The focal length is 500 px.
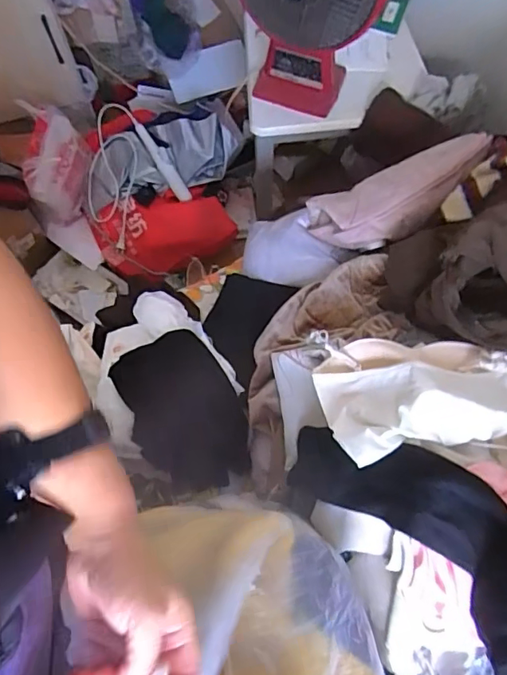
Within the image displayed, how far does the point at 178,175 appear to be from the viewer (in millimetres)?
1350

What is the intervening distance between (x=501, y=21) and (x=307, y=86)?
581 millimetres

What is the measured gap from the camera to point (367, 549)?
1.886 feet

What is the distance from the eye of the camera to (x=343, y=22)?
945mm

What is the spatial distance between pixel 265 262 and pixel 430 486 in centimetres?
49.2

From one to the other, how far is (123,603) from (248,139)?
4.575 feet

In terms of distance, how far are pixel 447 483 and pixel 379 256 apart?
0.399 meters

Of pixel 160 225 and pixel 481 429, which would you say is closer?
pixel 481 429

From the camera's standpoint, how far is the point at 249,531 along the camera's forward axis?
0.478 meters

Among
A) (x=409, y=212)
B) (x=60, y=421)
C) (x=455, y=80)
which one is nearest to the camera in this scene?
(x=60, y=421)

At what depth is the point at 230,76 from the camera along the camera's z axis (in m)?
1.456

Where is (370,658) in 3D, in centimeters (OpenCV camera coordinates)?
(12.1, 33.4, 50.1)

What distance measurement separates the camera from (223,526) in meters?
0.502

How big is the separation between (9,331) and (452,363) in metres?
0.535

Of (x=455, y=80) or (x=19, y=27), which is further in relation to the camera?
(x=19, y=27)

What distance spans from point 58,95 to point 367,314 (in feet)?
3.712

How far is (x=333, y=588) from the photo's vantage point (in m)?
0.493

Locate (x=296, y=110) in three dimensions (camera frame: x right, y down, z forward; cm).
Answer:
(9.3, -49.2, 110.2)

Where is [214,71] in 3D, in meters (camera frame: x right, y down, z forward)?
(-0.113, -0.757, 1.451)

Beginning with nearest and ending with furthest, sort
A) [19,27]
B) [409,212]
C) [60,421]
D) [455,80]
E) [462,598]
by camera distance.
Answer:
[60,421], [462,598], [409,212], [455,80], [19,27]

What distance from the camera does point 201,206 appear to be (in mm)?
1322

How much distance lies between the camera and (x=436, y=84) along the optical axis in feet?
3.438

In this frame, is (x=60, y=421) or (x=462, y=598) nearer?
(x=60, y=421)
